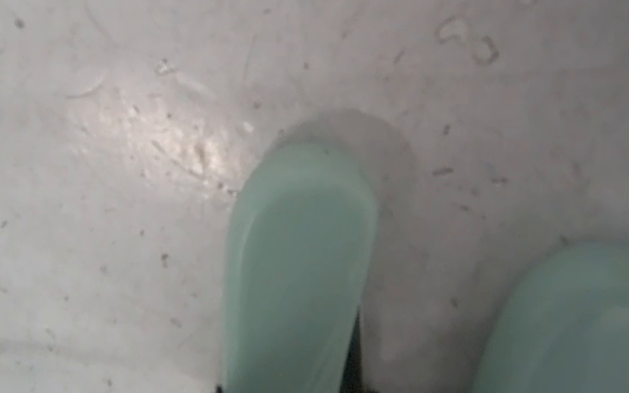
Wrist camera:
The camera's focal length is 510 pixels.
Q: What is the direct line distance between the point at column 132, row 149 and the mint-green plastic folding fruit knife at column 296, row 294?
A: 3.5cm
Q: Can you estimate how far the point at column 496, row 254 is from the point at column 92, row 9?
A: 7.2cm
Q: Measure the straight-line distance from the point at column 617, row 207 to the point at column 329, row 378.
A: 4.9cm
Q: Report the depth value at the mint-green plastic folding fruit knife at column 296, row 294.
A: 7.9cm
Q: Measure the point at column 602, row 211 to the point at column 200, row 255, straight line.
A: 6.5cm
Q: Checking: how far is the point at column 617, row 207 from my camera right now?
A: 7.7cm
Q: depth of the point at column 92, row 9
A: 7.4cm
